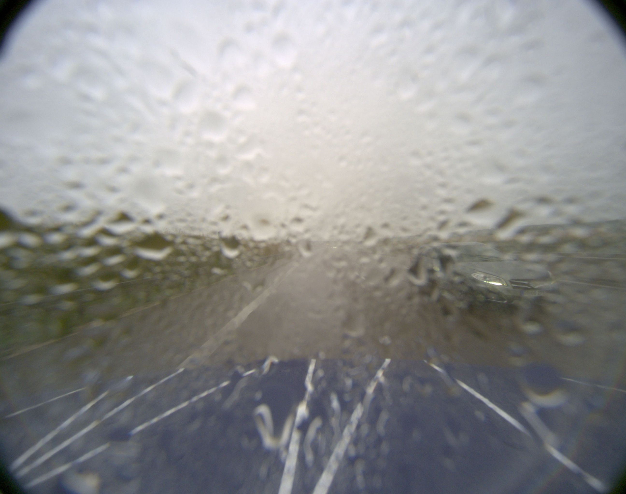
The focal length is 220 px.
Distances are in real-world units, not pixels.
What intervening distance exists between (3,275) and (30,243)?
102 inches

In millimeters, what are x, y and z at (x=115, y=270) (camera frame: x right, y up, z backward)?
(-8382, -882, -9285)

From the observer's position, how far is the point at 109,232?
13.4 m

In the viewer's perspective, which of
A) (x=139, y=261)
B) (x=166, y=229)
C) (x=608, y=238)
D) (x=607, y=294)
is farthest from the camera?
(x=608, y=238)

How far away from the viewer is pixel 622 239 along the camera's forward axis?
74.9 ft

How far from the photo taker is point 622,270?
298 inches

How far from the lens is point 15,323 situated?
377 centimetres

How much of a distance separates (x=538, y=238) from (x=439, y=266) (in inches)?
1506

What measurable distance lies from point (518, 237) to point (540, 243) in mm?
5196

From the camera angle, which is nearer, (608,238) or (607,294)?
(607,294)

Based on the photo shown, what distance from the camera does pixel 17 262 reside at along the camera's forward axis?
7481 mm

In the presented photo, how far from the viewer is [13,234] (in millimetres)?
8627

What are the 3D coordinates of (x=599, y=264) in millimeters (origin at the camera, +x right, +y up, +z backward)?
(10626, -580, -8197)

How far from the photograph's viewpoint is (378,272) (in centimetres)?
1261

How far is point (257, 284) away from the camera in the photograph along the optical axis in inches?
403

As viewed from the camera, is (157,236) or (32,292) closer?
(32,292)

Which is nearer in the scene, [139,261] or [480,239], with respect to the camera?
[139,261]

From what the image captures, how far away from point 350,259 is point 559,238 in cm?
2900

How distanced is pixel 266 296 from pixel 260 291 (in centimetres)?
95

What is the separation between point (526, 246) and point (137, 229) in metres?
43.7

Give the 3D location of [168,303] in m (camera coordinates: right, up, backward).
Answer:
(-4.70, -1.73, -7.07)

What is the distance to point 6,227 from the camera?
8.80m

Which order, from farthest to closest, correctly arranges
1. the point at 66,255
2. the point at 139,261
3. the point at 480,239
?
the point at 480,239, the point at 139,261, the point at 66,255
